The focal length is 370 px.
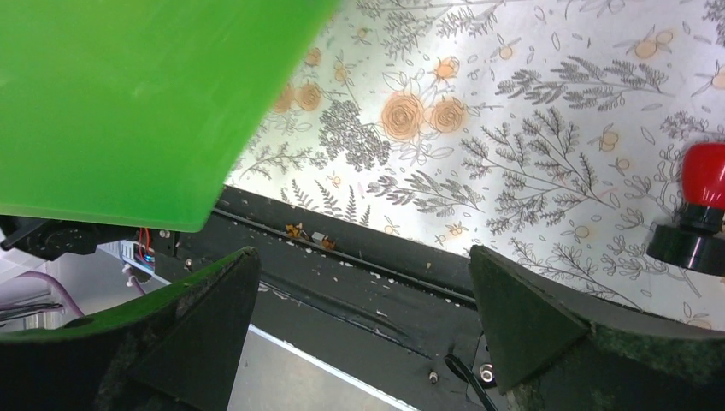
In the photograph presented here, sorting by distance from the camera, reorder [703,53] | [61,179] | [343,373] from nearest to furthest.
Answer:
[61,179] → [703,53] → [343,373]

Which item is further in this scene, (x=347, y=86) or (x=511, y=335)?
(x=347, y=86)

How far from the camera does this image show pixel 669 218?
248 millimetres

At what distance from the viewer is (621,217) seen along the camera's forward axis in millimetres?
261

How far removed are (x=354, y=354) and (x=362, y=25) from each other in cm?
32.4

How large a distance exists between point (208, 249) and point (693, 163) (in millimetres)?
487

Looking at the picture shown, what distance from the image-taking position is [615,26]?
25.0 cm

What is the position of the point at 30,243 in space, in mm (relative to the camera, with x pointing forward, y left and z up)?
(410, 377, -38)

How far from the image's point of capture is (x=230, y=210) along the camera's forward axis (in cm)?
48.2

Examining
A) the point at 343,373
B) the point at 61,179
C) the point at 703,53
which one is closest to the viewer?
the point at 61,179

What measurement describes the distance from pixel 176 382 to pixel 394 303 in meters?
0.286

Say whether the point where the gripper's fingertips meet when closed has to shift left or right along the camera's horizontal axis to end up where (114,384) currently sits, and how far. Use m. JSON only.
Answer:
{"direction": "left", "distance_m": 0.044}

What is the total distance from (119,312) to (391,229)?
27.9 centimetres

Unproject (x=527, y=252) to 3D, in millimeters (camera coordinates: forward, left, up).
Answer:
(295, -129, -34)

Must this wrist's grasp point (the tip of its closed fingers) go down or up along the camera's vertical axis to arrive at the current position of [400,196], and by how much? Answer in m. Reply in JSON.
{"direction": "up", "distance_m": 0.030}

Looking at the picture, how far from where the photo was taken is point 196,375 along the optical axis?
9.5 centimetres

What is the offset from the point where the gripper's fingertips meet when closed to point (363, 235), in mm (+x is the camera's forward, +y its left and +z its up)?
(233, 1, -8)

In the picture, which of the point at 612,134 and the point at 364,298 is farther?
the point at 364,298

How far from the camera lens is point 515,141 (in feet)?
0.949

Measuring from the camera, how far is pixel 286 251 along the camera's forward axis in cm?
41.6

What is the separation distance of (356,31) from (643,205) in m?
0.275

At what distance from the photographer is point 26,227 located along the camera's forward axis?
15.99 inches

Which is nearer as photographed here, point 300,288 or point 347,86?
point 347,86

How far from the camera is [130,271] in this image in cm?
57.9

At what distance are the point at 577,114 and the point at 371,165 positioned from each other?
0.570 feet

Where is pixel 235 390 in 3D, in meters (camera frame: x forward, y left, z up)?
(0.489, 0.174, -0.240)

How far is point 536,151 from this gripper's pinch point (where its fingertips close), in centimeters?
19.8
